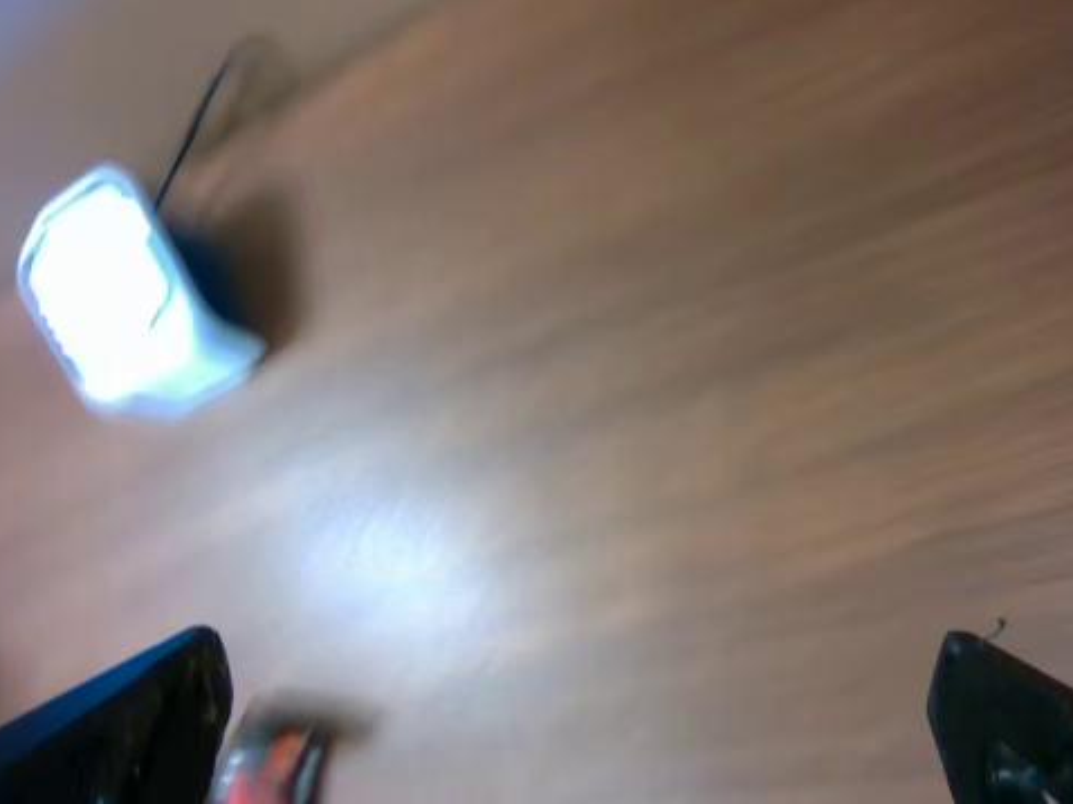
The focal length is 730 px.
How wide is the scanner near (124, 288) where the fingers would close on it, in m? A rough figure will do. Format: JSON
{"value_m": 0.11}

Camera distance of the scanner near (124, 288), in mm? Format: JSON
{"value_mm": 427}

